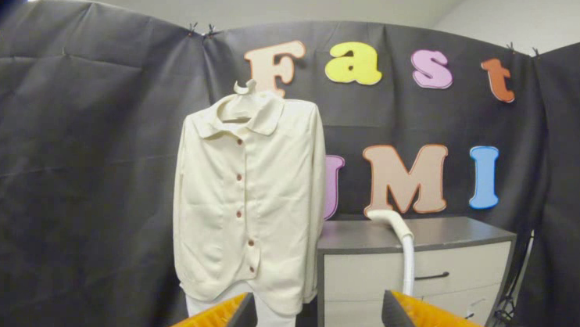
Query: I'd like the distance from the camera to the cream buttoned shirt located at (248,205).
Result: around 610 mm
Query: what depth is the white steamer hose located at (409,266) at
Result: around 462 mm
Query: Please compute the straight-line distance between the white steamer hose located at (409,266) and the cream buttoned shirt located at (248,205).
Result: around 408 mm
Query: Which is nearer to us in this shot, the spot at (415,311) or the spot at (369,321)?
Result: the spot at (415,311)
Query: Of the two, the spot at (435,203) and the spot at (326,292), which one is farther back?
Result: the spot at (435,203)
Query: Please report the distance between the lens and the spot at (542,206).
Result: around 743 mm
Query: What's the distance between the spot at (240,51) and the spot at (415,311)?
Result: around 1172 mm
